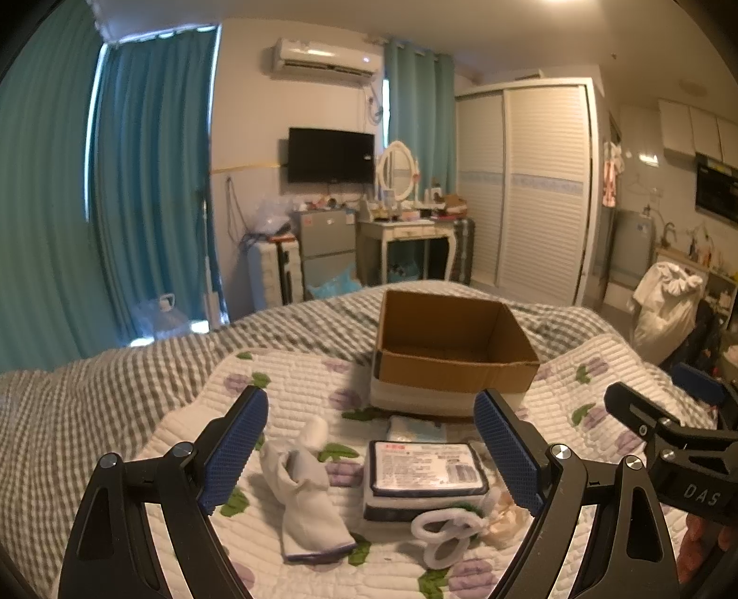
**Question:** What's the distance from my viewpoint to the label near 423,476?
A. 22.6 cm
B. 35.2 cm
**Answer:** A

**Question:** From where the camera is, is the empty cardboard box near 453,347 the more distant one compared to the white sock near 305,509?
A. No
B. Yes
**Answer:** B

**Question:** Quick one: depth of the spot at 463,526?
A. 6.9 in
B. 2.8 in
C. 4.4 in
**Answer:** A

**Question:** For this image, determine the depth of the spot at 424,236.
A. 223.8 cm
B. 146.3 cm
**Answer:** A

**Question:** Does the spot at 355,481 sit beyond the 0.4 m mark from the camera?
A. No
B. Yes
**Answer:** A

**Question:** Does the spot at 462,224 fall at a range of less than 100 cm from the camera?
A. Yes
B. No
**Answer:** B

